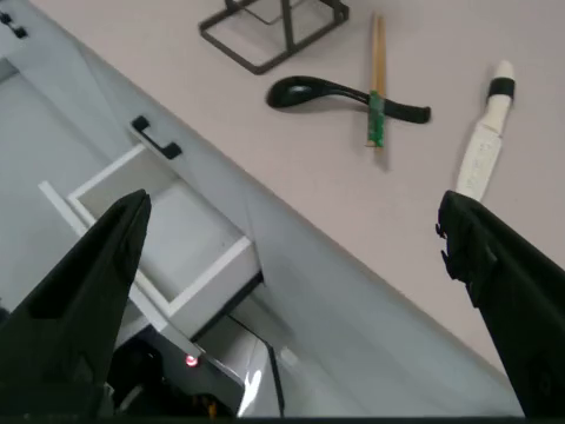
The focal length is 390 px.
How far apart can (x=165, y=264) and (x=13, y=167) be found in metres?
0.973

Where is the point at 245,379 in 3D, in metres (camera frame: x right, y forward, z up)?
(-0.088, 0.914, -0.401)

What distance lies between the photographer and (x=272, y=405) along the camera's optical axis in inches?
35.69

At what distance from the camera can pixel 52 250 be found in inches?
47.04

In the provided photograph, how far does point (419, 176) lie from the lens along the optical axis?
339 millimetres

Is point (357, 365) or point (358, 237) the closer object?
point (358, 237)

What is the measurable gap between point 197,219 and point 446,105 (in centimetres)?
53.8

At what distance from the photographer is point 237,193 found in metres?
0.429

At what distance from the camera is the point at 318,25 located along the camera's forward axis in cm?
44.0

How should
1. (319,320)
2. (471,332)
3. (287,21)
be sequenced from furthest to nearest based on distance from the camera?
(319,320) > (287,21) > (471,332)

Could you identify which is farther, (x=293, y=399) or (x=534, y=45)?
(x=293, y=399)

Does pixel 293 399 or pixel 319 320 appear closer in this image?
pixel 319 320

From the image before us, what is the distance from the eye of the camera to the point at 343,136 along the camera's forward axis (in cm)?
36.4

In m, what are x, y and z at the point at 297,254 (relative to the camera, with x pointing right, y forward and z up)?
(0.016, 0.427, -0.048)

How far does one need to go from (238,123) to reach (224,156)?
0.130ft

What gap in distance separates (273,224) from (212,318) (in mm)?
350

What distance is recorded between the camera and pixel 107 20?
1.577ft

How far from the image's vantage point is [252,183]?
1.198 ft

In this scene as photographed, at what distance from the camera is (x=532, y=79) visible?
1.263ft

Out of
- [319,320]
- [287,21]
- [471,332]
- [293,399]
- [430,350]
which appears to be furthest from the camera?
[293,399]

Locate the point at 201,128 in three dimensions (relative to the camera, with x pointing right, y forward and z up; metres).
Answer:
(-0.080, 0.380, 0.081)

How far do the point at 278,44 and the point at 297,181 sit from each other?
0.598ft

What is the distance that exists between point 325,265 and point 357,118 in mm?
145
